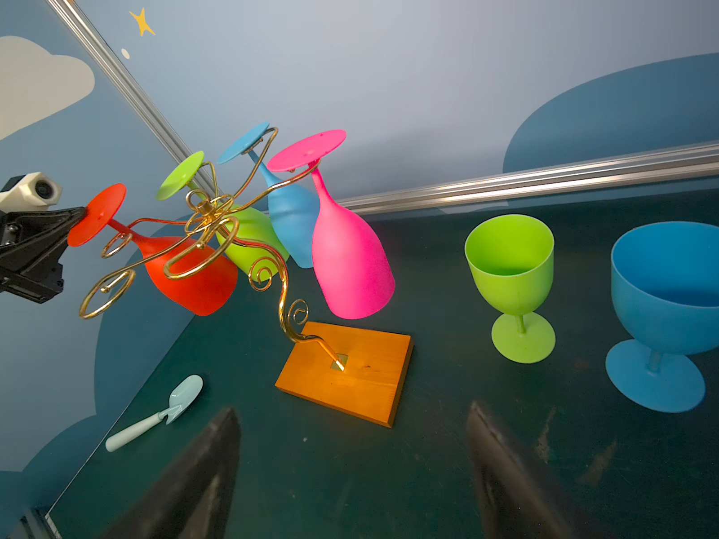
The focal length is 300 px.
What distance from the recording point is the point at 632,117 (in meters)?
0.429

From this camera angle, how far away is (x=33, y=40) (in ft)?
1.866

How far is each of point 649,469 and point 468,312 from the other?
0.760ft

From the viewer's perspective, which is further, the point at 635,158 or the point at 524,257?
the point at 635,158

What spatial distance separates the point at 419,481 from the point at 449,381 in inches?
4.65

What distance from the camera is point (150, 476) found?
53.4 centimetres

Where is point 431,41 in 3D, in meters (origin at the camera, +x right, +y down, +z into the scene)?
(0.107, -0.321, 0.437)

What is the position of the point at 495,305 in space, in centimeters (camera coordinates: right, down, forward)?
(15.0, 3.5, 34.6)

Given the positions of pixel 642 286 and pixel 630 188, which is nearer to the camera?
pixel 642 286

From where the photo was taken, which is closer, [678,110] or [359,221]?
[359,221]

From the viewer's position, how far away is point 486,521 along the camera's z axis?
3.51 inches

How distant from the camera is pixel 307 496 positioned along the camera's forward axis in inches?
16.09

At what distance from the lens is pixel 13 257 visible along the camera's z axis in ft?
0.940

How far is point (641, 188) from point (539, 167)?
0.146 meters

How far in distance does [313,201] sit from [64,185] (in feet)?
2.113

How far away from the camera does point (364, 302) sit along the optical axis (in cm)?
32.3

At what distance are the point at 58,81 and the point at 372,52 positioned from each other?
69.4cm

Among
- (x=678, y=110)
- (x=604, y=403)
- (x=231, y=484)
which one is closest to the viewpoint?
(x=231, y=484)

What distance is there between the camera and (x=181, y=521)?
0.068m

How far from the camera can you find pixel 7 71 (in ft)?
1.783

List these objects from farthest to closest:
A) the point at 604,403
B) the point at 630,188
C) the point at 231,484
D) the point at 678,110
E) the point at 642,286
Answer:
1. the point at 630,188
2. the point at 678,110
3. the point at 604,403
4. the point at 642,286
5. the point at 231,484

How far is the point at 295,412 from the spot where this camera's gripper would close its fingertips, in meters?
0.440

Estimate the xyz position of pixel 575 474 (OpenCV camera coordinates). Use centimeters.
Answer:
(21.1, 18.7, 32.0)

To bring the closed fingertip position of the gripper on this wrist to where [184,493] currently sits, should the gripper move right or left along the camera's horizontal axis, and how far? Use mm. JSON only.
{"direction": "left", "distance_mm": 33}

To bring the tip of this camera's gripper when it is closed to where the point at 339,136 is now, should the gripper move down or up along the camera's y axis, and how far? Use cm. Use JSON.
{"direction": "up", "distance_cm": 15.4}

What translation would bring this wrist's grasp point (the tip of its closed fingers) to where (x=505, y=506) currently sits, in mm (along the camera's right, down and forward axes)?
(42, 12, -15)

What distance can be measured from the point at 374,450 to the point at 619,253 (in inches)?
13.45
